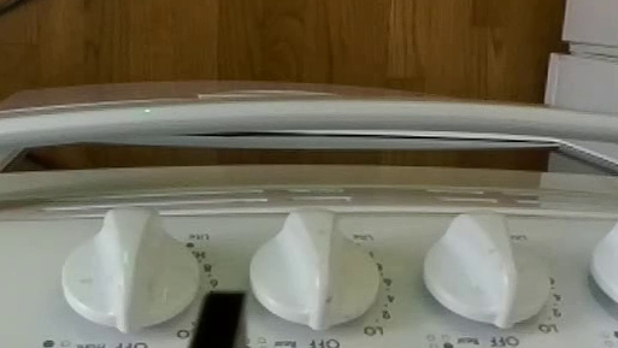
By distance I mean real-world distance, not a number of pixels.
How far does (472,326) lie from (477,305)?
12 mm

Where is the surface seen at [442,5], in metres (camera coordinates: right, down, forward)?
(0.188, -0.236, 1.261)

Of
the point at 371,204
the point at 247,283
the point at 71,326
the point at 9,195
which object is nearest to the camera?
the point at 71,326

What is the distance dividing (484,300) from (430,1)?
0.97 m

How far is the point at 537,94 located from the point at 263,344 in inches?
42.10

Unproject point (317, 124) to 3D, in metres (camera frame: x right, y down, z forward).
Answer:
(0.004, -0.025, 0.452)

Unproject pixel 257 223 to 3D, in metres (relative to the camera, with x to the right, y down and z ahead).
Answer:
(-0.022, 0.022, 0.380)

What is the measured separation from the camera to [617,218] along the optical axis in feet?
1.33

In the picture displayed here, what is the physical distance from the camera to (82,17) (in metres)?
1.18

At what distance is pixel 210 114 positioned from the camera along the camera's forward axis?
44.7 cm

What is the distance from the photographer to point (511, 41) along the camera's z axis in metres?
1.29

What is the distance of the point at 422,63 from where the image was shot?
127.4cm

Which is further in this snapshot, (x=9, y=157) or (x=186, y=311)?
(x=9, y=157)

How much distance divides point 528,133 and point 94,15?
842mm

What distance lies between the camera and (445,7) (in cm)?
126.2

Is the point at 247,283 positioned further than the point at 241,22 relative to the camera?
No

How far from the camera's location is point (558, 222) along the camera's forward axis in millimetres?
397

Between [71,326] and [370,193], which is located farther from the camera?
[370,193]

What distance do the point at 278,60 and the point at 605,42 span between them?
1.419ft

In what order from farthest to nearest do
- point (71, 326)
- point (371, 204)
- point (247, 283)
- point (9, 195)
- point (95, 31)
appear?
point (95, 31) > point (9, 195) > point (371, 204) > point (247, 283) > point (71, 326)

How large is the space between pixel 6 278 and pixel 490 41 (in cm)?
104.5

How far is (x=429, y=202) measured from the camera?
42.3 centimetres

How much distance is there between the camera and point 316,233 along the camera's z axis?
332 mm
